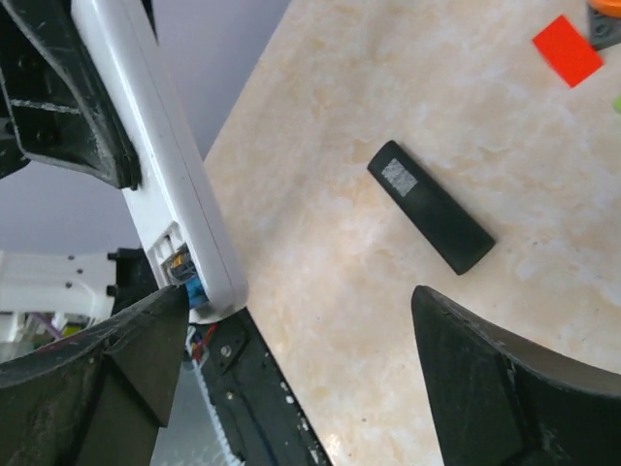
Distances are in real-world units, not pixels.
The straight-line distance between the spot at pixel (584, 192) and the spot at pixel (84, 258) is 48.2 cm.
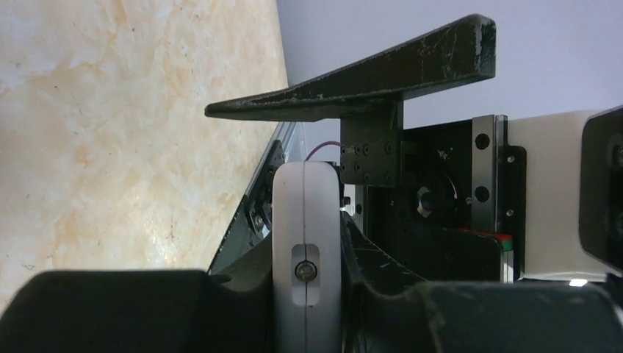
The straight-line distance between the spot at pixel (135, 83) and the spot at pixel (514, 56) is 71.5 cm.
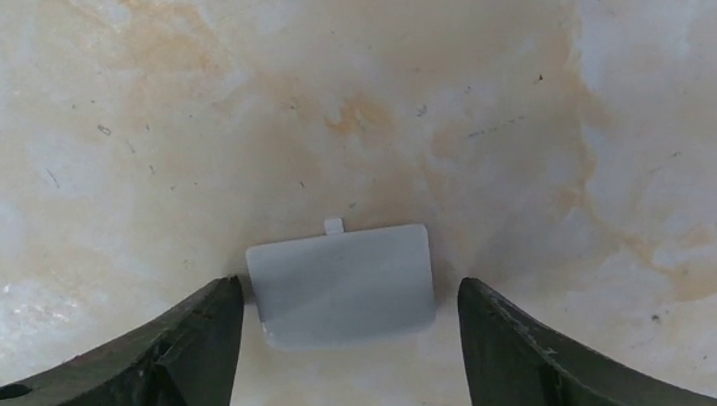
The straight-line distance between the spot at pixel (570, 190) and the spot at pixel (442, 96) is 4.4 cm.
